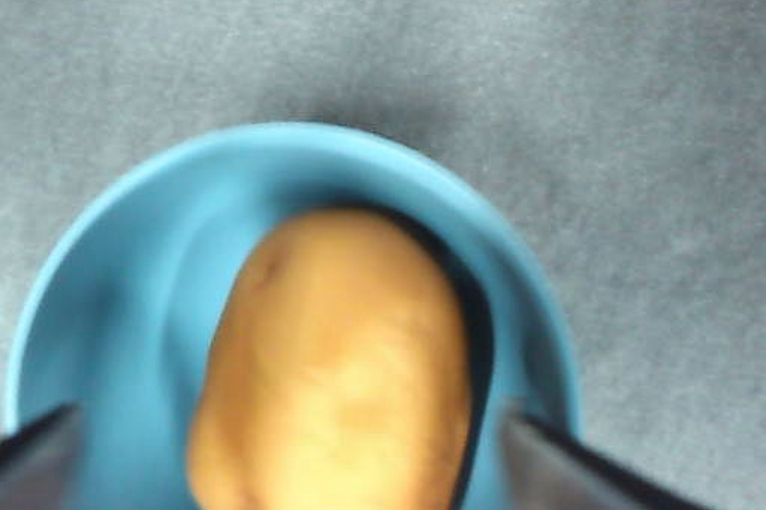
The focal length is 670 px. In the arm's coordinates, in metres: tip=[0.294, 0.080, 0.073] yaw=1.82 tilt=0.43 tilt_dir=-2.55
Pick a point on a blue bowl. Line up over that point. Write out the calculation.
Blue bowl: pixel (108, 380)
Where the gripper would land: (299, 417)
Offset right in the picture ~ -0.055 m
Offset up in the picture ~ 0.003 m
Picture right, in the arm's axes = (cos(yaw), sin(yaw)) = (cos(1.82), sin(1.82)) = (-0.247, 0.969)
Picture up, in the arm's axes = (-sin(yaw), cos(yaw)) = (-0.969, -0.247)
Move = offset right * picture right + offset up * picture up = -0.055 * (-0.247, 0.969) + 0.003 * (-0.969, -0.247) = (0.011, -0.054) m
Goal = tip + move = (0.294, 0.080) + (0.011, -0.054) = (0.305, 0.026) m
Length of the move = sqrt(0.011**2 + (-0.054)**2) = 0.055 m
Lined up before moving (within 0.02 m)? 0.055 >= 0.02, so no
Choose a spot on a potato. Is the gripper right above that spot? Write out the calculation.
Potato: pixel (332, 410)
Where the gripper would land: (299, 417)
Offset right in the picture ~ 0.008 m
Offset up in the picture ~ 0.002 m
Picture right, in the arm's axes = (cos(yaw), sin(yaw)) = (cos(1.82), sin(1.82)) = (-0.247, 0.969)
Picture up, in the arm's axes = (-sin(yaw), cos(yaw)) = (-0.969, -0.247)
Move = offset right * picture right + offset up * picture up = 0.008 * (-0.247, 0.969) + 0.002 * (-0.969, -0.247) = (-0.004, 0.007) m
Goal = tip + move = (0.294, 0.080) + (-0.004, 0.007) = (0.290, 0.087) m
Length of the move = sqrt((-0.004)**2 + 0.007**2) = 0.008 m
Lined up (within 0.02 m)? 0.008 < 0.02, so yes
